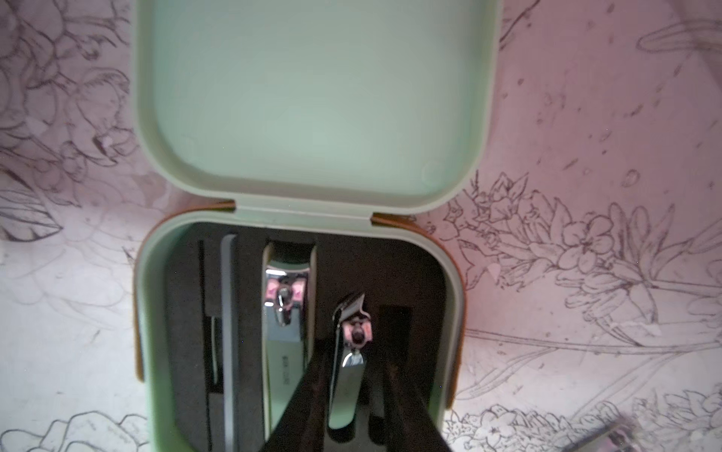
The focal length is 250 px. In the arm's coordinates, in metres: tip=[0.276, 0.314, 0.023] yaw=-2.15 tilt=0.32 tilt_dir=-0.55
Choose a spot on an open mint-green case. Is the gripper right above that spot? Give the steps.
Open mint-green case: at (149, 313)
Going straight down, the gripper lands at: (357, 364)
Gap right in the picture ≈ -0.077 m
Gap up in the picture ≈ 0.018 m
Picture right, in the arm's axes = (cos(yaw), sin(yaw)) = (cos(-2.15), sin(-2.15)) = (-0.547, -0.837)
Picture up, in the arm's axes = (-sin(yaw), cos(yaw)) = (0.837, -0.547)
Move = gap right * picture right + gap up * picture up = -0.077 * (-0.547, -0.837) + 0.018 * (0.837, -0.547) = (0.057, 0.055) m
Target = tip + move = (0.276, 0.314) + (0.057, 0.055) = (0.333, 0.369) m
Distance to move = sqrt(0.057^2 + 0.055^2) = 0.079 m
Lined up (within 0.02 m)? 0.079 >= 0.02, so no
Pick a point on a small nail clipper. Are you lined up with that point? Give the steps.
Small nail clipper: at (348, 376)
Going straight down, the gripper lands at: (357, 364)
Gap right in the picture ≈ -0.003 m
Gap up in the picture ≈ -0.006 m
Picture right, in the arm's axes = (cos(yaw), sin(yaw)) = (cos(-2.15), sin(-2.15)) = (-0.547, -0.837)
Picture up, in the arm's axes = (-sin(yaw), cos(yaw)) = (0.837, -0.547)
Move = gap right * picture right + gap up * picture up = -0.003 * (-0.547, -0.837) + (-0.006) * (0.837, -0.547) = (-0.003, 0.006) m
Target = tip + move = (0.276, 0.314) + (-0.003, 0.006) = (0.273, 0.320) m
Distance to move = sqrt((-0.003)^2 + 0.006^2) = 0.007 m
Lined up (within 0.02 m)? 0.007 < 0.02, so yes
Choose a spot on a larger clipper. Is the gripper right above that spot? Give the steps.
Larger clipper: at (287, 332)
Going straight down, the gripper lands at: (357, 364)
Gap right in the picture ≈ -0.027 m
Gap up in the picture ≈ 0.011 m
Picture right, in the arm's axes = (cos(yaw), sin(yaw)) = (cos(-2.15), sin(-2.15)) = (-0.547, -0.837)
Picture up, in the arm's axes = (-sin(yaw), cos(yaw)) = (0.837, -0.547)
Move = gap right * picture right + gap up * picture up = -0.027 * (-0.547, -0.837) + 0.011 * (0.837, -0.547) = (0.024, 0.017) m
Target = tip + move = (0.276, 0.314) + (0.024, 0.017) = (0.300, 0.331) m
Distance to move = sqrt(0.024^2 + 0.017^2) = 0.029 m
Lined up (within 0.02 m)? 0.029 >= 0.02, so no
